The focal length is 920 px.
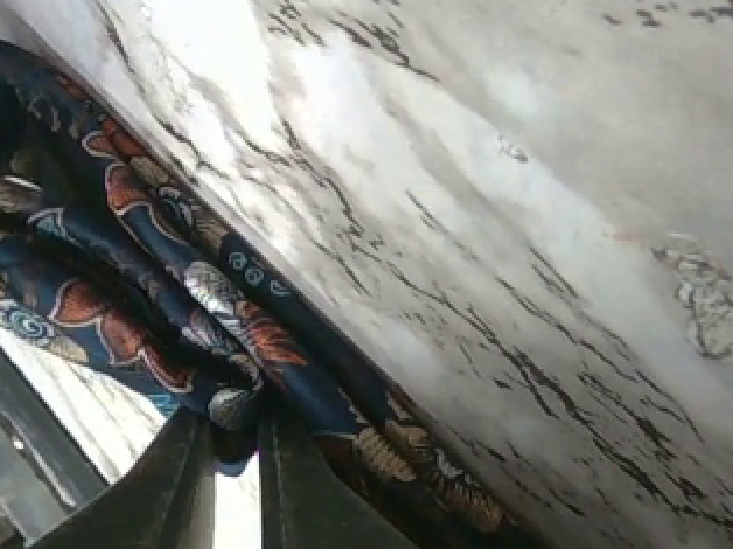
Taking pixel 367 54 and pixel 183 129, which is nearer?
pixel 367 54

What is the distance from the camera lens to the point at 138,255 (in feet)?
0.448

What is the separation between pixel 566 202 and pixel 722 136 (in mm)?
17

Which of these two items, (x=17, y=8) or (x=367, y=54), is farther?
(x=17, y=8)

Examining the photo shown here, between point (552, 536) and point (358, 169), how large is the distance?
50 millimetres

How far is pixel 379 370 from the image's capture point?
0.123 m

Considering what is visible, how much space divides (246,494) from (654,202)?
0.156 meters

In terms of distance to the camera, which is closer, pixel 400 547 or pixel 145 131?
pixel 400 547

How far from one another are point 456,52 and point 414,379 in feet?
0.162

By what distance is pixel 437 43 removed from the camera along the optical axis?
82 millimetres

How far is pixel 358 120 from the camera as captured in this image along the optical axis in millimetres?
97

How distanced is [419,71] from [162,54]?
49mm

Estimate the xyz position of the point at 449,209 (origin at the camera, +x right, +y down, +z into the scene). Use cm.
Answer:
(0.8, -0.7, 9.3)

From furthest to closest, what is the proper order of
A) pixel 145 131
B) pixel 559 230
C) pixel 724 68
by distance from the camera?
1. pixel 145 131
2. pixel 559 230
3. pixel 724 68

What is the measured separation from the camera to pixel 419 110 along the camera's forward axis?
8.9cm

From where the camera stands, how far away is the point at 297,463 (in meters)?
0.110

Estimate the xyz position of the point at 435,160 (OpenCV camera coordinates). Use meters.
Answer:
(0.007, -0.011, 0.091)

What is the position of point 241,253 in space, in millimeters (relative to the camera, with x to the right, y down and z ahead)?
(-18, -3, 132)

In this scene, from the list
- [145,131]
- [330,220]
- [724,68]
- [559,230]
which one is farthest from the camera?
[145,131]

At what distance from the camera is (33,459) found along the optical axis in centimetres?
45.0

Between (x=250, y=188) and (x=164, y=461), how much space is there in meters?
0.038

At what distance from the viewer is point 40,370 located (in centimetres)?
31.9

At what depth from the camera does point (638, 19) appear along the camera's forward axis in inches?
2.60
